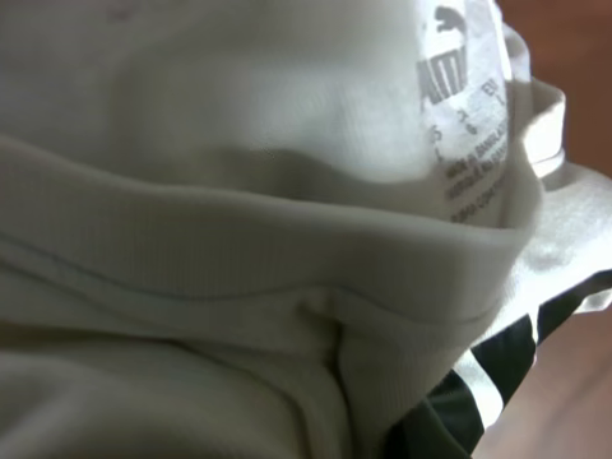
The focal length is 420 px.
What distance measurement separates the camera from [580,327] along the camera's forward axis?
24.9 centimetres

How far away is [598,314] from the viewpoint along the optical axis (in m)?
0.249

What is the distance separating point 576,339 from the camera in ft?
0.818

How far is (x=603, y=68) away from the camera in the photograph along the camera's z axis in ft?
0.772

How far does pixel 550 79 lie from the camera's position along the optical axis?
0.235m

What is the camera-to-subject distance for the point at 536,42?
0.764 feet

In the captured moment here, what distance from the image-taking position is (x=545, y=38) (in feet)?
0.764

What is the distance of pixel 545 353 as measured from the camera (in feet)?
0.817

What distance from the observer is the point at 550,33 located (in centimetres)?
23.3
